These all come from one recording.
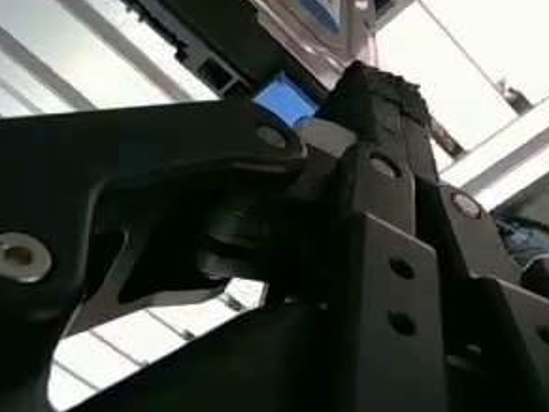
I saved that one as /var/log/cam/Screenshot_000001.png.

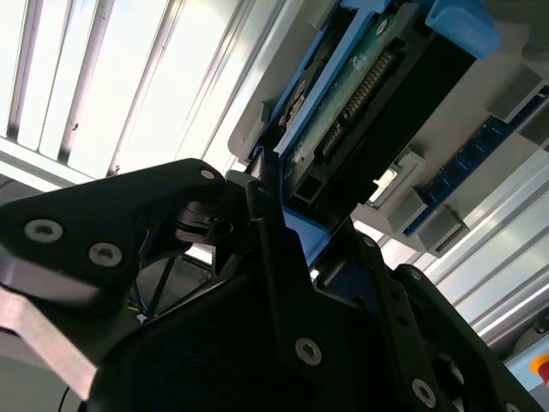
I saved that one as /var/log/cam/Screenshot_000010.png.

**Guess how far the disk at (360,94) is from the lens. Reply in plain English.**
Maybe 10.9 centimeters.

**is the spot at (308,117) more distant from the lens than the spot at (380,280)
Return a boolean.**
true

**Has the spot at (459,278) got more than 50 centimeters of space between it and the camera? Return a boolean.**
false

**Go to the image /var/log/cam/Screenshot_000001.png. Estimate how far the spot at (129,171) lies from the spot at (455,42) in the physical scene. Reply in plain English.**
It comes to 27.3 centimeters.

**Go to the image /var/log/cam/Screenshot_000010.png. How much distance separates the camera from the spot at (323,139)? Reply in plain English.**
Looks like 11.9 centimeters.

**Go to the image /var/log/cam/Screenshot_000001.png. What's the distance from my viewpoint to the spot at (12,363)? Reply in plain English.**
Around 7.4 centimeters.

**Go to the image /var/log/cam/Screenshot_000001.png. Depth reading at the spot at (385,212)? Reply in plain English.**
Roughly 10.8 centimeters.

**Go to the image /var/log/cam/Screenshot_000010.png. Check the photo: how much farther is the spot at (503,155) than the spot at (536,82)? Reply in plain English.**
Roughly 4.7 centimeters farther from the camera.

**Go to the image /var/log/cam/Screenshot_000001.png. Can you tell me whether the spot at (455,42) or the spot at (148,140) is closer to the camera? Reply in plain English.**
It looks like the spot at (148,140) is nearer.

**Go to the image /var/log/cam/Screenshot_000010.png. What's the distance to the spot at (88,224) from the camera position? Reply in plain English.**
About 7.2 centimeters from the camera.

